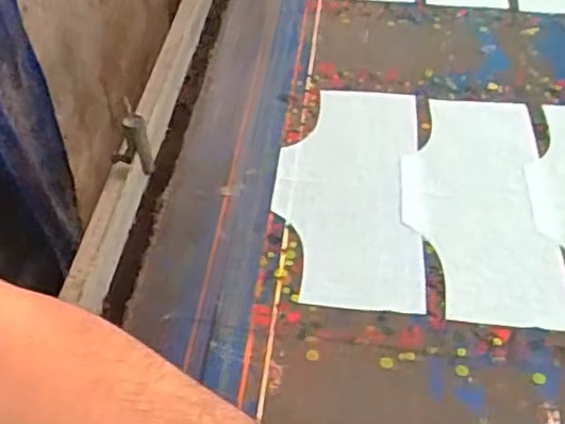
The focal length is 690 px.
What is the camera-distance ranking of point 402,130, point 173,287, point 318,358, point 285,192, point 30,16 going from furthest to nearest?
point 30,16 > point 402,130 > point 285,192 > point 173,287 > point 318,358

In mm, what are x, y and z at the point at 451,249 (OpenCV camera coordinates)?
(153, 34, 630)

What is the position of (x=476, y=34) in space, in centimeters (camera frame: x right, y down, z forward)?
(25.0, -22.9, 90.2)

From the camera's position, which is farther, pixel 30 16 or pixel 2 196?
pixel 30 16

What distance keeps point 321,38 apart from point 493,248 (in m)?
0.370

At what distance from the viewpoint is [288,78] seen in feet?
2.658

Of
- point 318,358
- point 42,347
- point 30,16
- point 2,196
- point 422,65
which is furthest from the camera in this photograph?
point 30,16

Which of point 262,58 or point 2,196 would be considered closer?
point 262,58

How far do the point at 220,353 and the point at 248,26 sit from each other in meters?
0.470

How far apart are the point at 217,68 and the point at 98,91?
108.3cm

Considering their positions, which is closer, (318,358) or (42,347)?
(42,347)

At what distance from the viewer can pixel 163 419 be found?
37.3 cm

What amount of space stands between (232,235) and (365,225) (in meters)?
0.123

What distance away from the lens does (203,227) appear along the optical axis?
64.9 cm

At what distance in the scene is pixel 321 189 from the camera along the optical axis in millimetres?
676

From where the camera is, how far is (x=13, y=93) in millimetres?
1219

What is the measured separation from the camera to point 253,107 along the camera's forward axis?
76.4cm

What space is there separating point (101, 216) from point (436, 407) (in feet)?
1.102

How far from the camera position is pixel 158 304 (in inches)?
23.01

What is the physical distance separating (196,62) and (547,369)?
529 mm

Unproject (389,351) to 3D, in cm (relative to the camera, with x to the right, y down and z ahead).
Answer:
(8.5, 10.9, 54.9)

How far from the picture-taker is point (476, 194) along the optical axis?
0.676 meters

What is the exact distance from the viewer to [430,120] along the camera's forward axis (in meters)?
0.758
